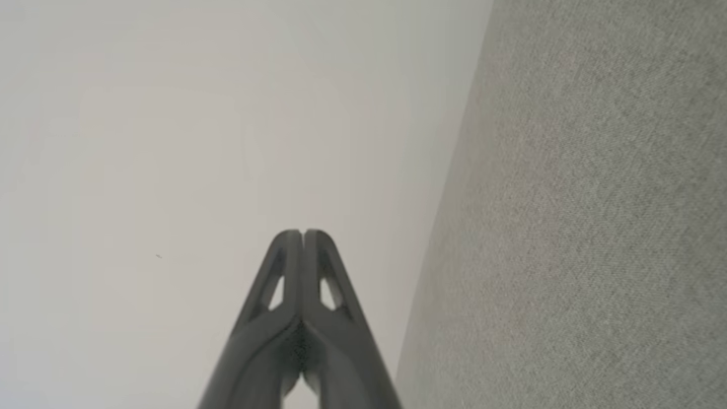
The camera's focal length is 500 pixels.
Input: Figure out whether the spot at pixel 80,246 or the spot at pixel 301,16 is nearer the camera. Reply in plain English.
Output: The spot at pixel 301,16, I think.
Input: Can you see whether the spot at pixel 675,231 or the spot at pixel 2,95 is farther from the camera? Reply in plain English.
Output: The more distant is the spot at pixel 2,95.
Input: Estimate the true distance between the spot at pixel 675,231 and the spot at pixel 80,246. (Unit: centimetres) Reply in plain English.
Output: About 61.9 cm apart.
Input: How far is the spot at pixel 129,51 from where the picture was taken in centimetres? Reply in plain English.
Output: 47.6 cm from the camera.
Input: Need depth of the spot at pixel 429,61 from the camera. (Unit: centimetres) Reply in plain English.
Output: About 54.6 cm from the camera.
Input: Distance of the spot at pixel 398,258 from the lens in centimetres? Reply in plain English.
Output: I'd estimate 66.7 cm.
